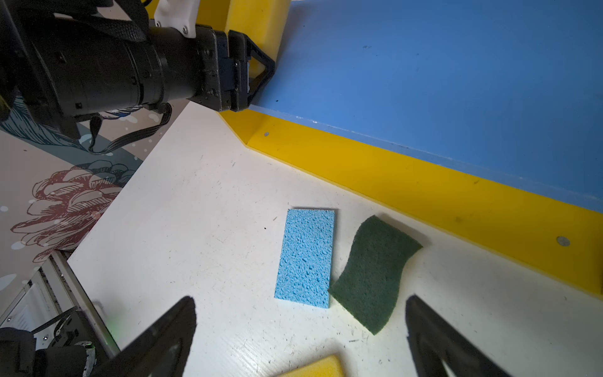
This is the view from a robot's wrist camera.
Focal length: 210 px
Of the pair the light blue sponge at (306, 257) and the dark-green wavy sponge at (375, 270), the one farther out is the light blue sponge.
